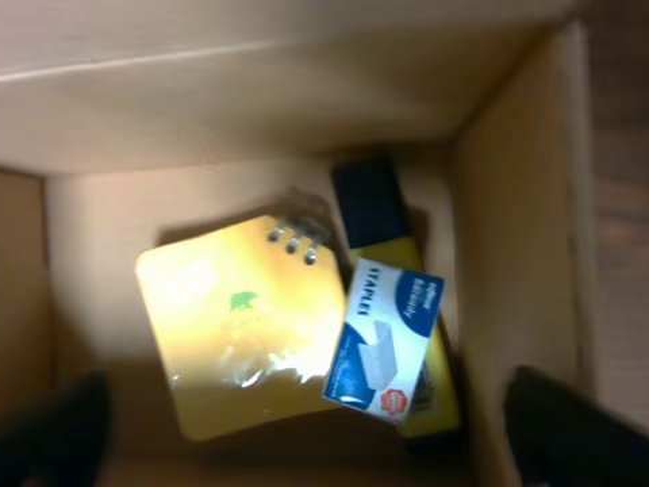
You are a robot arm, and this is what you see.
would the gripper's fingertips end up beyond the yellow spiral-bound notepad at <242, 286> after going 4cm forward?
Answer:
no
Would you say my fingertips are to the left of the box at <395, 295>?
Answer:
yes
Determine whether the gripper lies to the right or left of the yellow spiral-bound notepad at <242, 286> in image coordinates.
Answer:
right
